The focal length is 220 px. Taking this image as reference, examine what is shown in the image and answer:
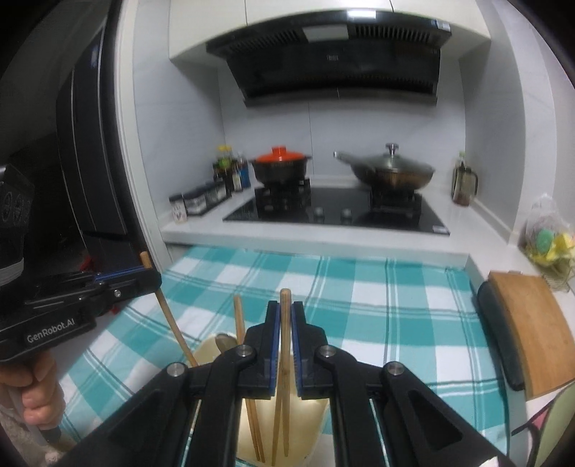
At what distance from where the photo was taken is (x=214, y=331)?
40.1 centimetres

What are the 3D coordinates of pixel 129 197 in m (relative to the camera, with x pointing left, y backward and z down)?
(0.554, -0.636, -0.182)

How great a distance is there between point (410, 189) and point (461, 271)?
0.314 metres

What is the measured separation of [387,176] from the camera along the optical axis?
59.2cm

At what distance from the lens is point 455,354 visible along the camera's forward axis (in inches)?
10.62

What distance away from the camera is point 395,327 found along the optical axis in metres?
0.359

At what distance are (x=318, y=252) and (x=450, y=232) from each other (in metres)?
0.410

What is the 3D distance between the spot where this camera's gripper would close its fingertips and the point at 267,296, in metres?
0.362

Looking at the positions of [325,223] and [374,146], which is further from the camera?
[374,146]

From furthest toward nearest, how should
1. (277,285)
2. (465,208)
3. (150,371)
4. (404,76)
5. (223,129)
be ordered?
(223,129), (465,208), (404,76), (277,285), (150,371)

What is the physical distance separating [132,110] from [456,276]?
44.06 inches

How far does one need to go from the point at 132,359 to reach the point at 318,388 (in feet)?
1.481

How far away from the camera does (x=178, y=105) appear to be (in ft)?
2.368

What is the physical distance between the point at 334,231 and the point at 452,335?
0.409 metres

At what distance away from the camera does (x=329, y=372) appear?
7.2 cm

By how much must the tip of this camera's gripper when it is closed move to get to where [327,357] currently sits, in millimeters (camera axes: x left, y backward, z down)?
(-15, 54, 5)

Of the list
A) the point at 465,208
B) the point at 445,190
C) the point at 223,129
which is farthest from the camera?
the point at 223,129

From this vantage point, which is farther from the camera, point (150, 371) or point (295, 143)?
point (295, 143)

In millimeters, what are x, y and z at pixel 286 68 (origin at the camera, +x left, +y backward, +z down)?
(-11, -675, -733)

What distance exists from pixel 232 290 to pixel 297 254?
8.03 inches

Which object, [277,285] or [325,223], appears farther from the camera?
[325,223]

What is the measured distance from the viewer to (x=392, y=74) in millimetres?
580

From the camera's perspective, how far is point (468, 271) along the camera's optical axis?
42.2 cm

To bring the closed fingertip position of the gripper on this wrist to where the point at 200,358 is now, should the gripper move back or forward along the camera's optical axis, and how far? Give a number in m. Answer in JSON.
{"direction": "forward", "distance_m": 0.095}

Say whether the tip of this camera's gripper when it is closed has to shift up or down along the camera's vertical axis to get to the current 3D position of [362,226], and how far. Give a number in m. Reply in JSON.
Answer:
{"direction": "up", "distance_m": 0.099}

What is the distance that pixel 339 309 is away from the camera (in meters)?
0.424

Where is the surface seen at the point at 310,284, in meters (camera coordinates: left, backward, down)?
(-0.061, -0.502, 0.083)
